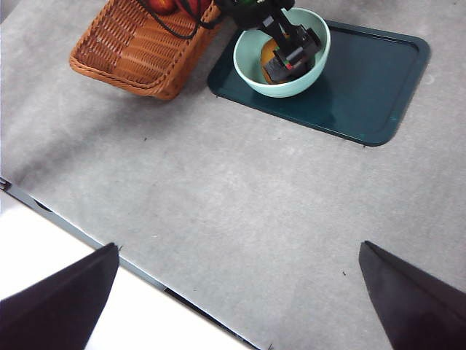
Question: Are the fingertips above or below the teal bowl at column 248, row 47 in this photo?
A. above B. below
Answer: B

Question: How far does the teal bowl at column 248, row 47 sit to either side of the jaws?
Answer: 1.3 cm right

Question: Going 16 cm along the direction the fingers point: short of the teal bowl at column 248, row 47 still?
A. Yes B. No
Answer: A

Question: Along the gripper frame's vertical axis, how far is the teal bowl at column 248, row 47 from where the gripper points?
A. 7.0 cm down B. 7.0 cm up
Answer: B

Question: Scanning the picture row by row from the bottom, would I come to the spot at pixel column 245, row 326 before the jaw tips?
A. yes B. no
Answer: A

